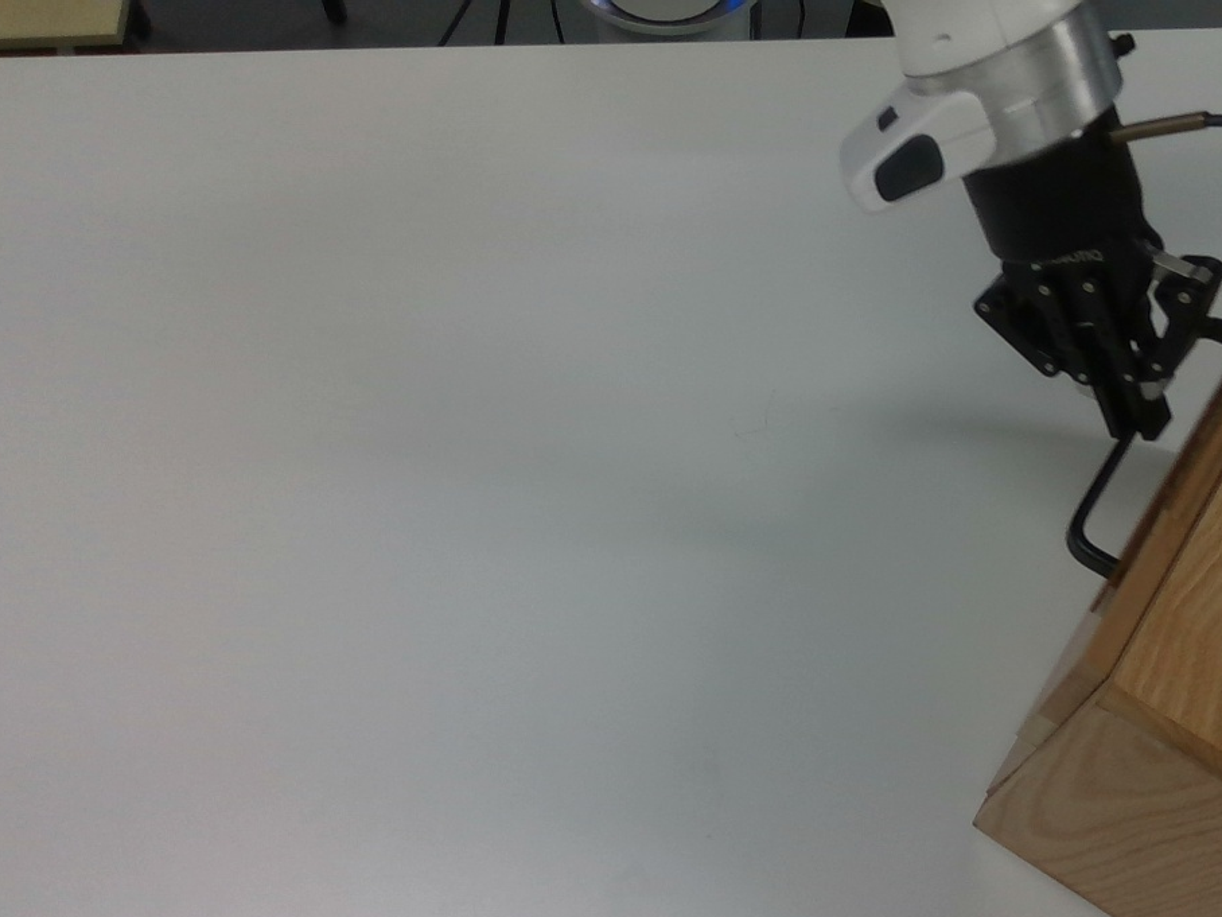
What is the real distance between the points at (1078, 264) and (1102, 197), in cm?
4.6
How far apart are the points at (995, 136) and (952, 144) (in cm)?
1.9
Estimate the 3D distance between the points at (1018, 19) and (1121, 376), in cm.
19.6
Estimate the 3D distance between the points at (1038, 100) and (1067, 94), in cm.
1.3
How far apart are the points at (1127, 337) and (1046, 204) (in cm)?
9.2
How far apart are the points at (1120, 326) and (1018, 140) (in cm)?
12.1
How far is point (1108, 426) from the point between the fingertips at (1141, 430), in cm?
1.9
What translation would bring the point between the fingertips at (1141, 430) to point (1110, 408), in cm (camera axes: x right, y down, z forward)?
-2.0, -1.1, -1.2
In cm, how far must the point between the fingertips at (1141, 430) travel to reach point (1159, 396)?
3.0
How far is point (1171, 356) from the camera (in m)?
0.579
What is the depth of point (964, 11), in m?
0.493
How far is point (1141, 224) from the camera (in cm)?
55.7
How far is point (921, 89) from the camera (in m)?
0.531
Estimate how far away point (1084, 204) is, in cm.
53.9
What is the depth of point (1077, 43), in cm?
50.3
